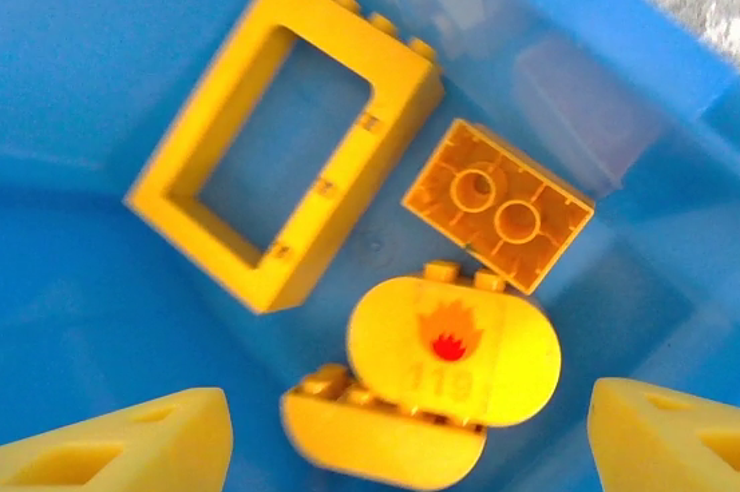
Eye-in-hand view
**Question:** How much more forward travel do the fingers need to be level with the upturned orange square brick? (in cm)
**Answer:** 7.0

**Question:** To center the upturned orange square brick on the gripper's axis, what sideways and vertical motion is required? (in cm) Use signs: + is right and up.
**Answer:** [2.7, 0.8]

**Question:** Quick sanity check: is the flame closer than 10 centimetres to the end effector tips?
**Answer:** Yes.

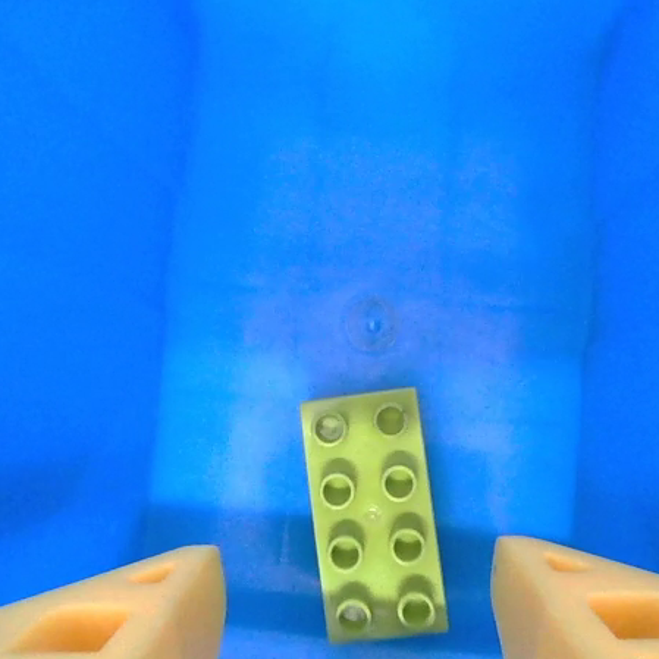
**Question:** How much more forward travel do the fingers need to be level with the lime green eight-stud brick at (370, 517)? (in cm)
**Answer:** 4.6

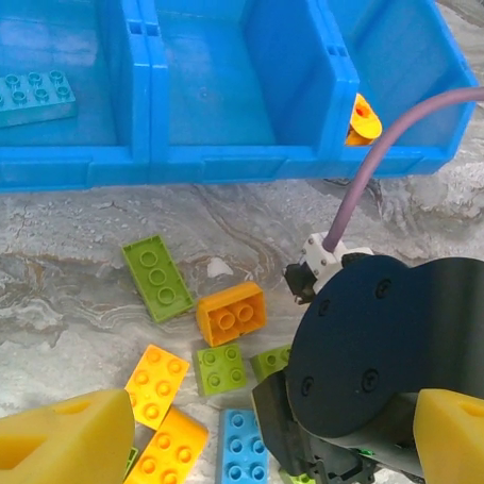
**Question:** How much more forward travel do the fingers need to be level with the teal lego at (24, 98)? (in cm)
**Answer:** 26.8

